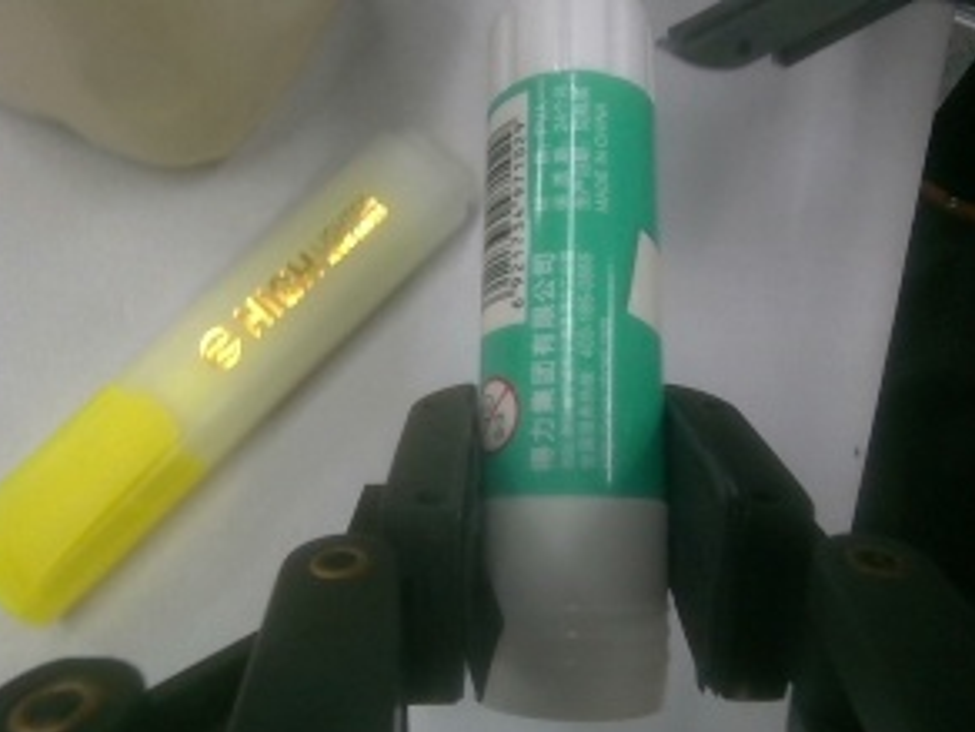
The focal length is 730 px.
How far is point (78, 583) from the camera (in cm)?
13.2
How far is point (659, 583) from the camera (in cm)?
7.9
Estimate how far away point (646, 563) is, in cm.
7.7
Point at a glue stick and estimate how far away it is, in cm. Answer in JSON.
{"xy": [572, 386], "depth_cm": 7.7}
